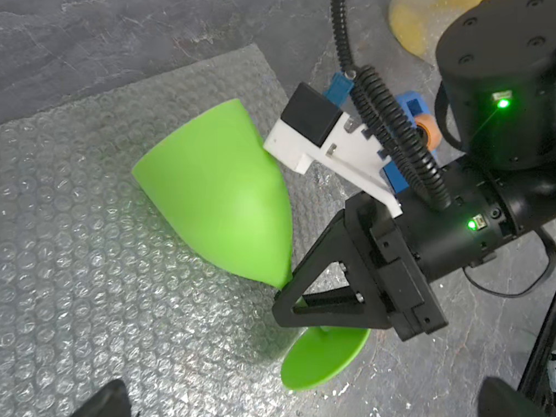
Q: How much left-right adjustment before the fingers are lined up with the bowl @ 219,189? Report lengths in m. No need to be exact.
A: 0.05 metres left
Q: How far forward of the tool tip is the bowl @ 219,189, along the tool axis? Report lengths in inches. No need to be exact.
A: 5 inches
